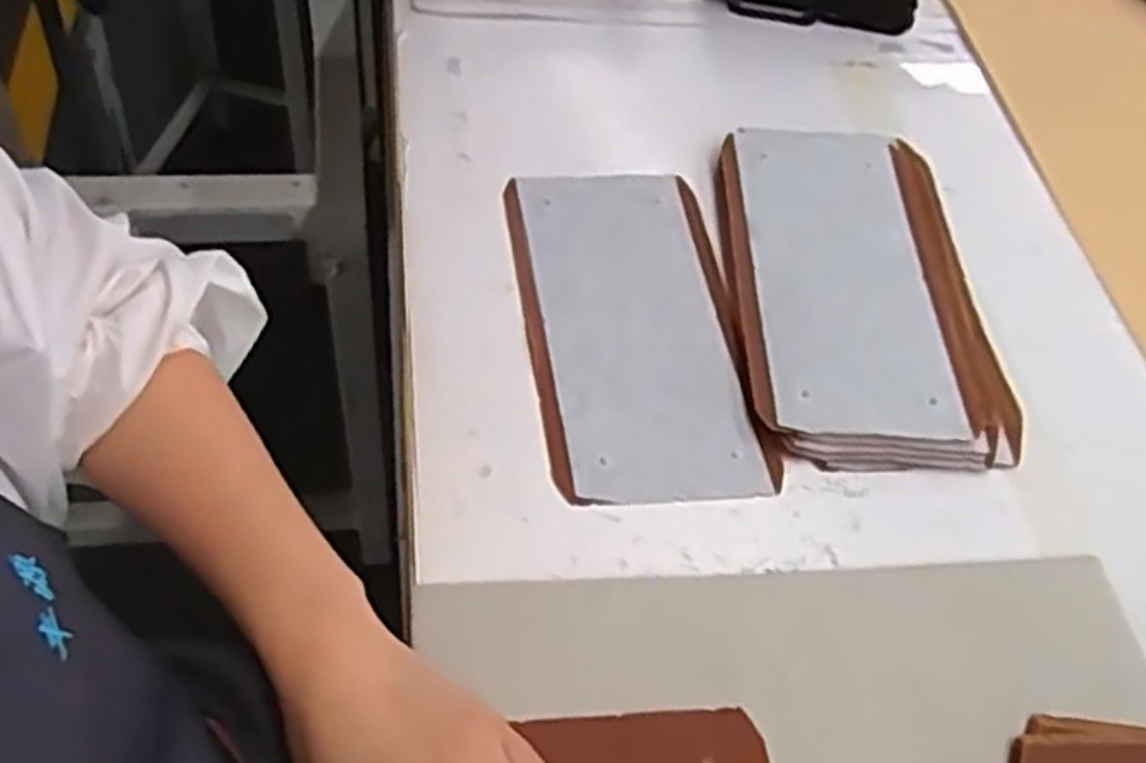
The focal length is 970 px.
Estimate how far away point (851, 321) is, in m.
0.598
